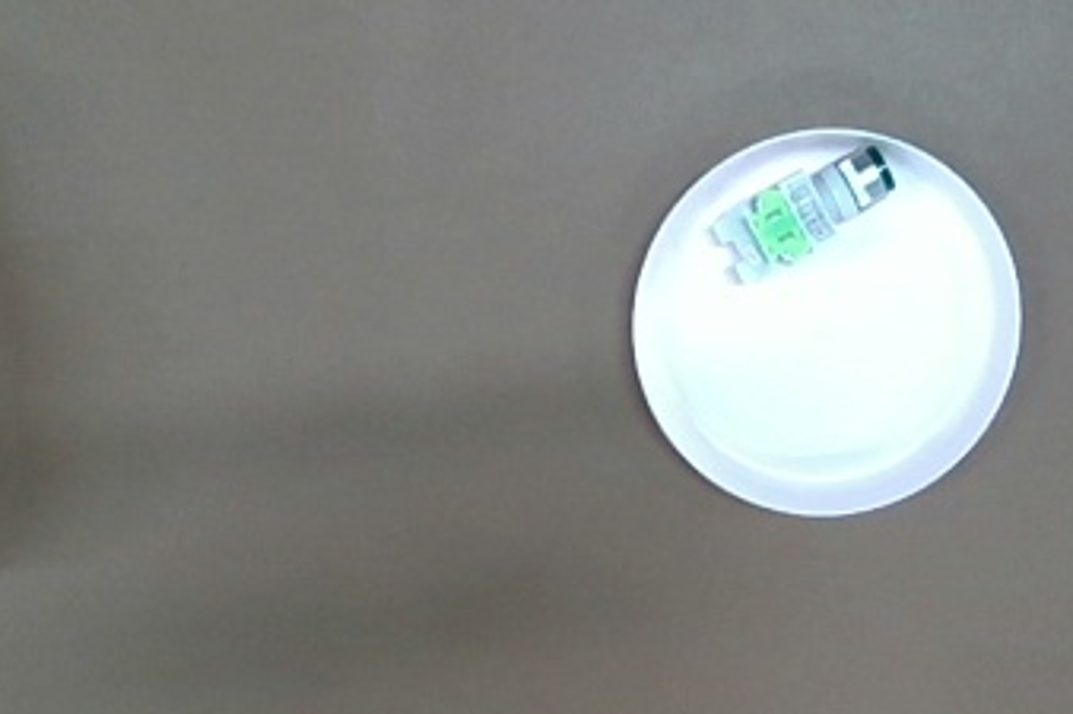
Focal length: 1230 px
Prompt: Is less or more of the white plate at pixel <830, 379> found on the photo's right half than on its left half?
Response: more

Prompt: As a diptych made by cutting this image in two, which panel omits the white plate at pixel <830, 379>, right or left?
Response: left

